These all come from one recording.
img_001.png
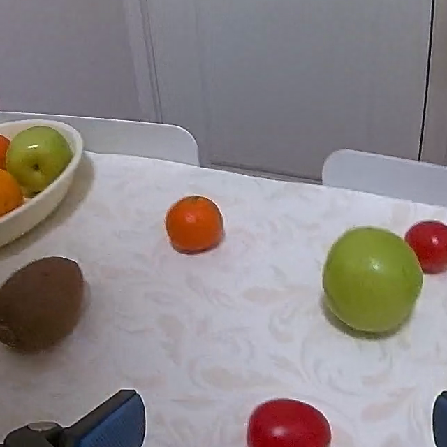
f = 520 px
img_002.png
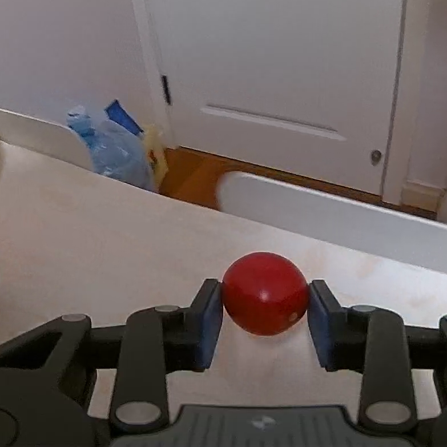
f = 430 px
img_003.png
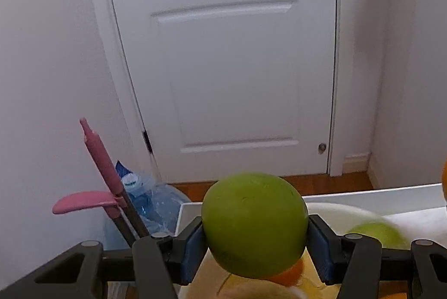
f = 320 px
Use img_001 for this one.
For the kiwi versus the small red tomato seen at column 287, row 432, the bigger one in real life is the kiwi.
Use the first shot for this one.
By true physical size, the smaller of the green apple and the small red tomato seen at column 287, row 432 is the small red tomato.
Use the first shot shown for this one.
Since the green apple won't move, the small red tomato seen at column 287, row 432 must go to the right in the image to meet it.
